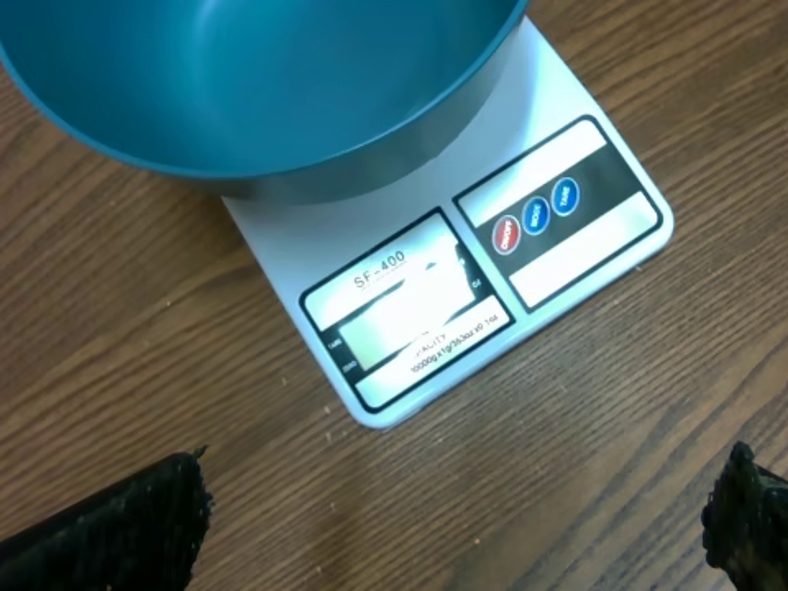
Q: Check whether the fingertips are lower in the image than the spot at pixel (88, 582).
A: no
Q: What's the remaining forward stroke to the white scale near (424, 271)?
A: 12.4 cm
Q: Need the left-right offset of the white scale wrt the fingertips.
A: left by 1.7 cm
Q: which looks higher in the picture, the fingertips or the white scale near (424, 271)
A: the white scale near (424, 271)
